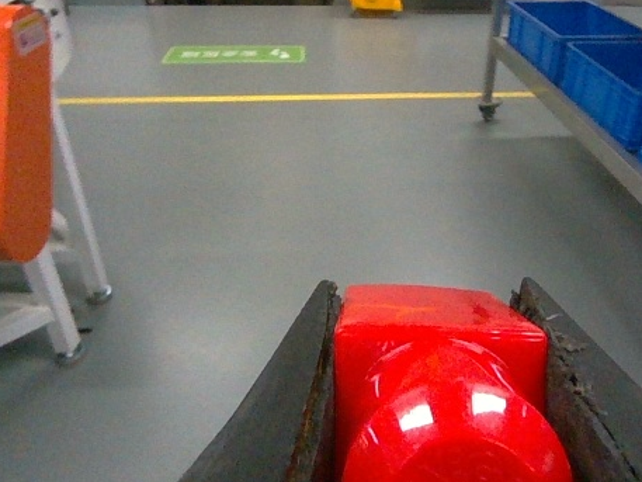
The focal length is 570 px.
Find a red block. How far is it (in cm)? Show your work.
Pixel: (439, 367)
Edges: (336, 392), (542, 392)
Apparent size = 542 - 336 = 206 px
True size ≈ 2.9 cm
Depth = focal length × true size / apparent size = 570 × 2.9 / 206 = 8.0 cm
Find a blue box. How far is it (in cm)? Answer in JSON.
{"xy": [613, 79], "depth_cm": 155.3}
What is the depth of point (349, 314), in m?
0.084
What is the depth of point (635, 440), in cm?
6.6
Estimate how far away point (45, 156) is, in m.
1.048
